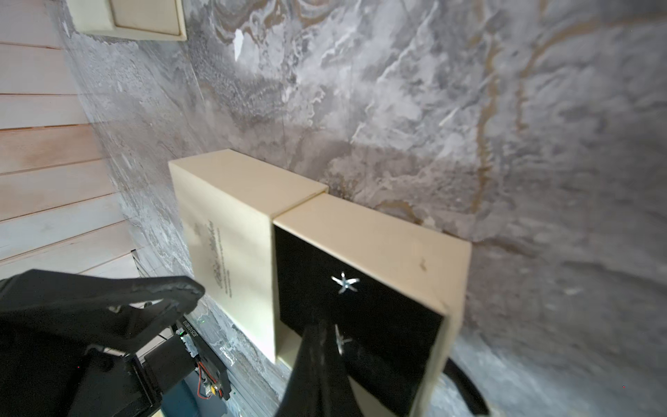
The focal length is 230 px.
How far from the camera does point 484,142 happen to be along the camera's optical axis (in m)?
0.064

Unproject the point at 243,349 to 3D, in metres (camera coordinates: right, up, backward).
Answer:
(-0.082, -0.143, -0.249)

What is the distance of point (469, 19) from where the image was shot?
0.193 ft

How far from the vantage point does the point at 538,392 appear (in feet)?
0.247

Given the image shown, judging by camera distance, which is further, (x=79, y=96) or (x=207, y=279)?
(x=79, y=96)

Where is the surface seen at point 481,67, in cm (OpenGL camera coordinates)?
(4.2, 3.3, -6.0)

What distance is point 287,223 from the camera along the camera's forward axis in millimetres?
81

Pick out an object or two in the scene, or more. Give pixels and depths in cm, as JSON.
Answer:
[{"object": "cream drawer-style jewelry box", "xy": [230, 201], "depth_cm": 9.3}]

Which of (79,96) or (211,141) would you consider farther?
(79,96)

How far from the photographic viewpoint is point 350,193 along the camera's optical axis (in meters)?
0.098

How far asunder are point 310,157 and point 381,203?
3.8cm

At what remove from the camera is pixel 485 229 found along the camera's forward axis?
0.232 ft

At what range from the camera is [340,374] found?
0.221 ft

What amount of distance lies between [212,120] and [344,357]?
145 mm

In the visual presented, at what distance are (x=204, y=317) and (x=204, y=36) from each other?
0.993 feet

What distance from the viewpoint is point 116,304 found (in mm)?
106

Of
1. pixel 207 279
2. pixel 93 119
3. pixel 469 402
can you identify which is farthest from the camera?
pixel 93 119

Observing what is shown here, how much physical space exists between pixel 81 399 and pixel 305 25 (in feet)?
0.587
